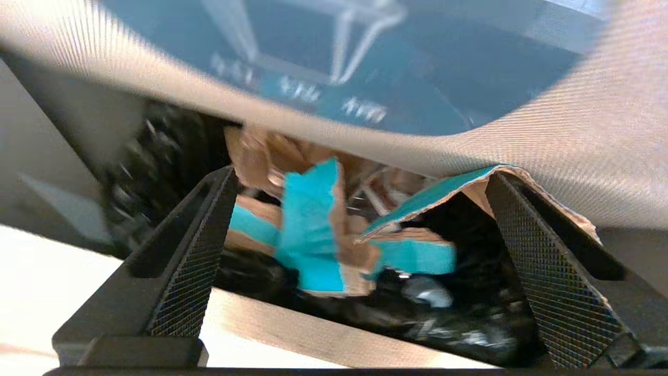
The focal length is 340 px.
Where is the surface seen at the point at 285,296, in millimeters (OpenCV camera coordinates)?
(-29, 61, 198)

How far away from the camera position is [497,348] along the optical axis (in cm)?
19.6

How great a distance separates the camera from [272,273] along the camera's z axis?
199 mm

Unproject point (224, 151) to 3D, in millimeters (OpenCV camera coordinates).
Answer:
(-91, -34, 281)

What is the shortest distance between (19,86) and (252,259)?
196 millimetres

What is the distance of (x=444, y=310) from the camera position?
207 mm

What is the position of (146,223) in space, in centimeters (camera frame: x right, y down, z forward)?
(-11.2, 1.8, 20.1)

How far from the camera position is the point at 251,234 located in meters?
0.24

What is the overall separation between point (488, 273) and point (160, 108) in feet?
0.85

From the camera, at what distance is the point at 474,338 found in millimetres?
197

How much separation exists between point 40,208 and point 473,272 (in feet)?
1.09

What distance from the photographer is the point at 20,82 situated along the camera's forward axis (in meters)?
0.22

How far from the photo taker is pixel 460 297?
23.2cm

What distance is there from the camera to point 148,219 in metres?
0.20

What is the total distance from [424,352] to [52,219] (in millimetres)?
299

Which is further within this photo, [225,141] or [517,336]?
[225,141]

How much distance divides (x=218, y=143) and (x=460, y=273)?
0.21 m

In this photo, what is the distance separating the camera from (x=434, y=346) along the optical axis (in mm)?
190

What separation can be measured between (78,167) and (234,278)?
19.6 cm
